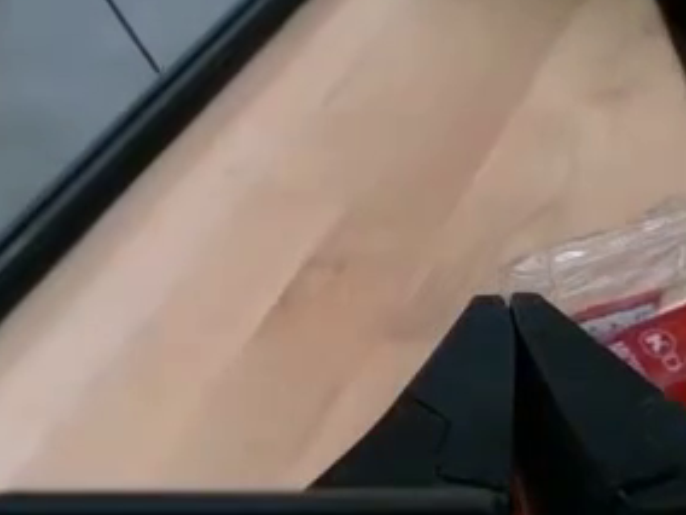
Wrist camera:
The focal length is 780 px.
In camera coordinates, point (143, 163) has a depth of 0.393 metres.
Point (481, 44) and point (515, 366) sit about 0.335 metres from each other.
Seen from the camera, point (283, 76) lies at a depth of 0.418 metres.
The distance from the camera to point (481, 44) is 0.392 metres.
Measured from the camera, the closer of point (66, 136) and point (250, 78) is point (250, 78).
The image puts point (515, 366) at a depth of 0.084 metres.
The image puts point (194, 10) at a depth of 2.117 metres.
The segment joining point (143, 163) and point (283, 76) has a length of 0.086 metres.
